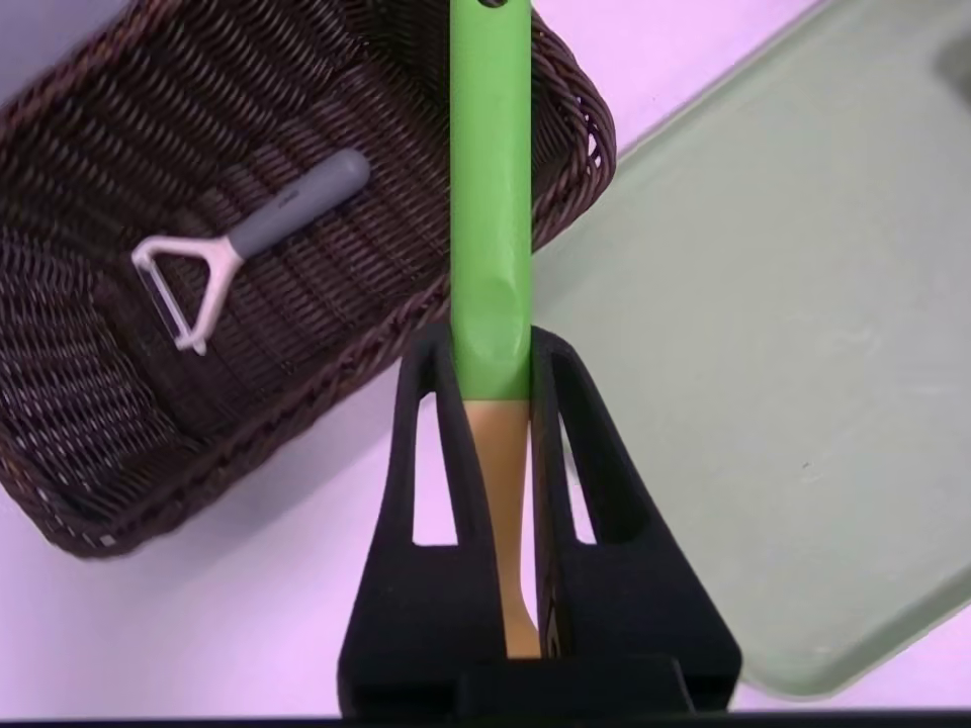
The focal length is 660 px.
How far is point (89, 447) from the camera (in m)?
0.316
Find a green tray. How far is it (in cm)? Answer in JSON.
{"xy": [813, 286], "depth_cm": 33.1}
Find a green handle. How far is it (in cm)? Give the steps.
Location: (490, 54)
Edges: (451, 200), (531, 200)
Apparent size = 531 - 451 = 80 px
Real size ≈ 1.4 cm
Depth = focal length · real size / apparent size = 660 · 1.4 / 80 = 11.5 cm
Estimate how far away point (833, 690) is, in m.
0.307
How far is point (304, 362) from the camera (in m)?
0.361
